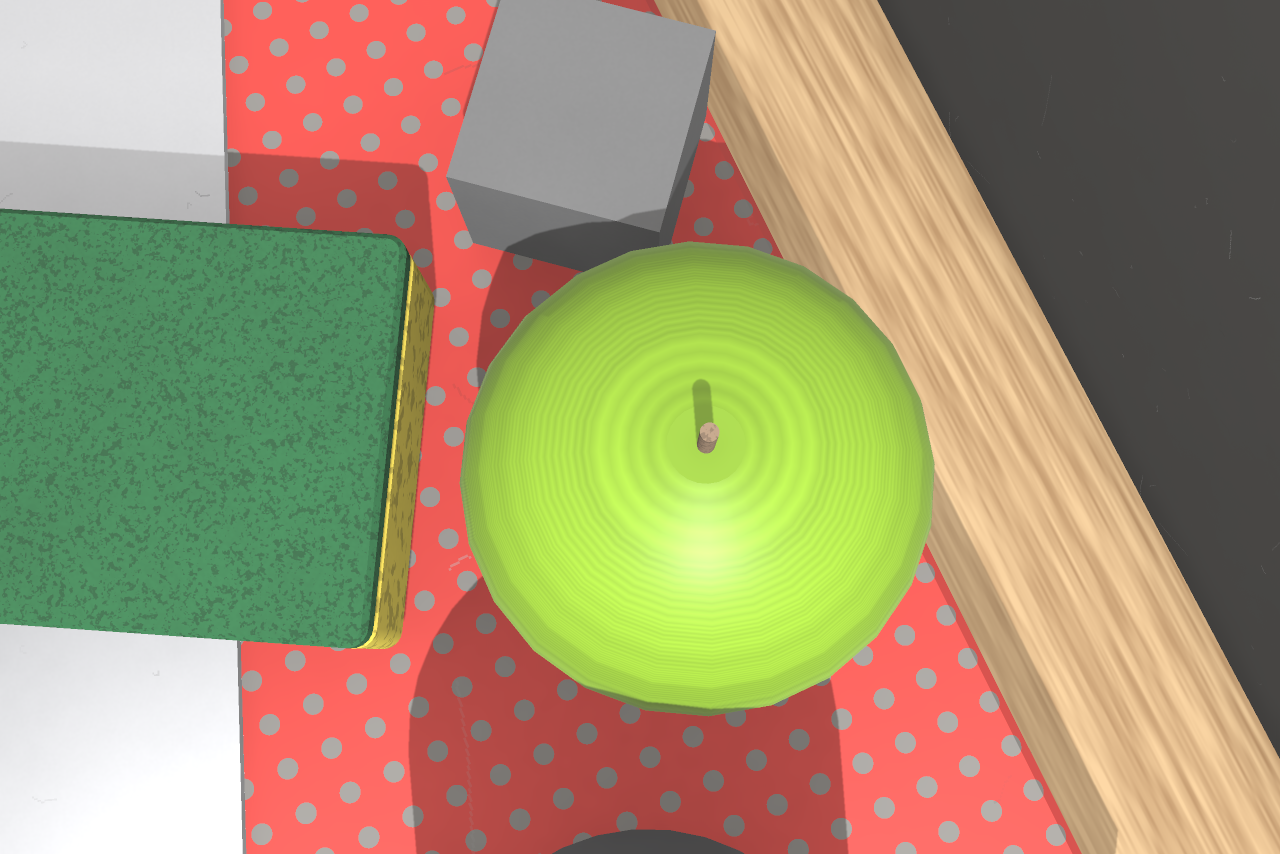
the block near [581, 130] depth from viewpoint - 22.4 centimeters
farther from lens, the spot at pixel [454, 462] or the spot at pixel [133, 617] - the spot at pixel [454, 462]
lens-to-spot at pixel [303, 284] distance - 22.1 centimeters
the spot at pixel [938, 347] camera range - 94.7 centimeters
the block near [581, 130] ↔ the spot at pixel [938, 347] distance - 75.5 centimeters
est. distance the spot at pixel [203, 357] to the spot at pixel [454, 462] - 5.2 centimeters
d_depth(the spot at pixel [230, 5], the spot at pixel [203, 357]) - 4.8 centimeters
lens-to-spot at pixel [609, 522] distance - 18.4 centimeters
